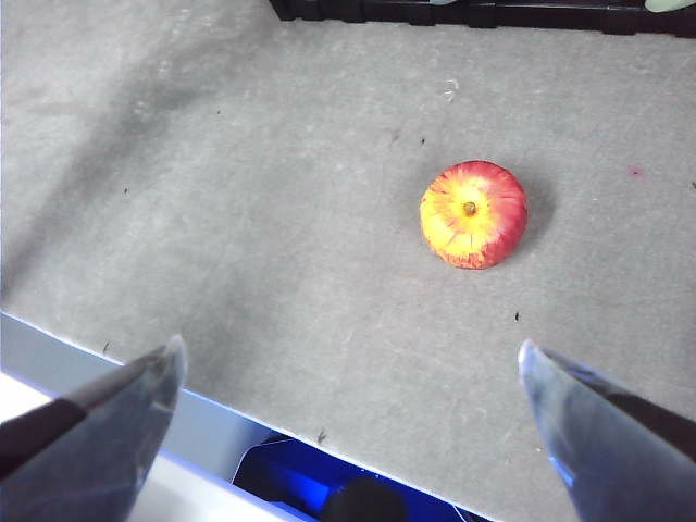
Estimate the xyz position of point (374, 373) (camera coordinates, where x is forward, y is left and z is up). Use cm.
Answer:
(35.9, -1.3, -8.4)

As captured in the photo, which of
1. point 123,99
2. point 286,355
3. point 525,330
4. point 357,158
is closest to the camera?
point 525,330

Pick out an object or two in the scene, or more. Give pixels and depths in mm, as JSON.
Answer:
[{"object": "apple", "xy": [475, 213], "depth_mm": 313}]

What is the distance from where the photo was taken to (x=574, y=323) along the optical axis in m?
0.330

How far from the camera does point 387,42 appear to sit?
0.458 metres

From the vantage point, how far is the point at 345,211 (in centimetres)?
41.0

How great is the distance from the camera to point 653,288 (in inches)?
12.72

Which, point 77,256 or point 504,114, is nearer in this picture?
point 504,114

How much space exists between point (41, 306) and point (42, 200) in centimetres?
12.4

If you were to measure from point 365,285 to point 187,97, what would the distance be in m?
0.294

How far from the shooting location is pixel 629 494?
0.092 meters

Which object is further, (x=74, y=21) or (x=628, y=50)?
(x=74, y=21)

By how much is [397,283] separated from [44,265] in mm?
362

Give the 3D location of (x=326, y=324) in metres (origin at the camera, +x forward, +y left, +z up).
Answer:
(0.382, 0.023, -0.051)

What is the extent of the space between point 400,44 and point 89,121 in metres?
0.352

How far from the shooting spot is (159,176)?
487 millimetres

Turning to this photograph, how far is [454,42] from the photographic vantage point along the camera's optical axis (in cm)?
43.6

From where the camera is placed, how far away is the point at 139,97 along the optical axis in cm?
53.6
